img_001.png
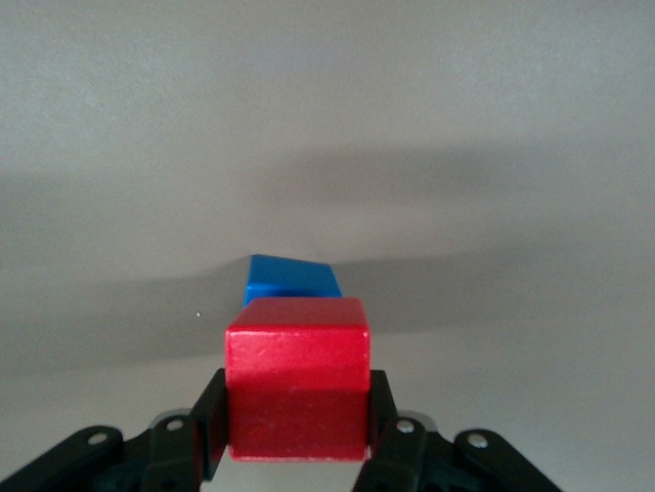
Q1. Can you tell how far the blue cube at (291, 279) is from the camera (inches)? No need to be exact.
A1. 8 in.

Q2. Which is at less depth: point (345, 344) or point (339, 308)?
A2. Point (345, 344).

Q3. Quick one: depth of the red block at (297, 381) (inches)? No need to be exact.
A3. 6 in.

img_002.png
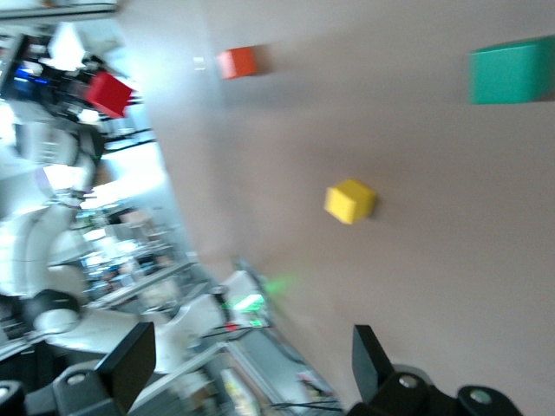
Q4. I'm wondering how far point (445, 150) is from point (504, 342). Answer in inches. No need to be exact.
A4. 11 in.

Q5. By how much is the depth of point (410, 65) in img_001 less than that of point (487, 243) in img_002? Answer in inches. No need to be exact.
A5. 8 in.

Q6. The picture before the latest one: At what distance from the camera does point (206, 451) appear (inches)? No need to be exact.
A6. 5 in.

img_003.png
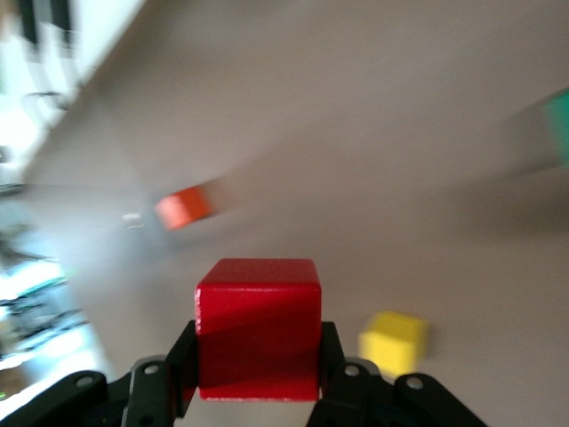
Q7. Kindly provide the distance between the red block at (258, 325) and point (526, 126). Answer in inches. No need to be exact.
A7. 11 in.

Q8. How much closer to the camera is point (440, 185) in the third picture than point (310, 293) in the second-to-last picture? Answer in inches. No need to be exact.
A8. 20 in.

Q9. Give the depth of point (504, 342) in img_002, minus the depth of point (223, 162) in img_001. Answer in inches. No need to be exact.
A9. 9 in.

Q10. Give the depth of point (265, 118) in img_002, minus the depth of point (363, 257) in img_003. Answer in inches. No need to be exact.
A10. 12 in.

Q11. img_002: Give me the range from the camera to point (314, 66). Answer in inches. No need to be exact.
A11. 21 in.

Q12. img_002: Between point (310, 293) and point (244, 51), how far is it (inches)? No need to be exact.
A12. 23 in.

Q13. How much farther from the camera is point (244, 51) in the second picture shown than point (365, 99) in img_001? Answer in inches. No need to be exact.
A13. 17 in.

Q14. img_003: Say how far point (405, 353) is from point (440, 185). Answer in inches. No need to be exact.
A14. 7 in.

